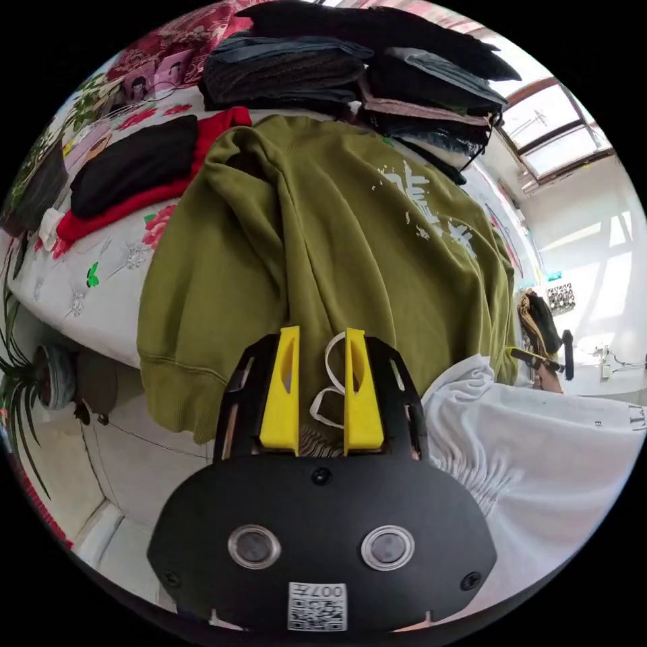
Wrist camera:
> Checking: how far is point [389, 428] from my camera right now in metres?
0.065
> Give an estimate of the distance between point [366, 433] and point [255, 426]. Measure in metres.
0.042
> Work out how far point [265, 415] is from the camera's viewpoint. Measure in metres.
0.068
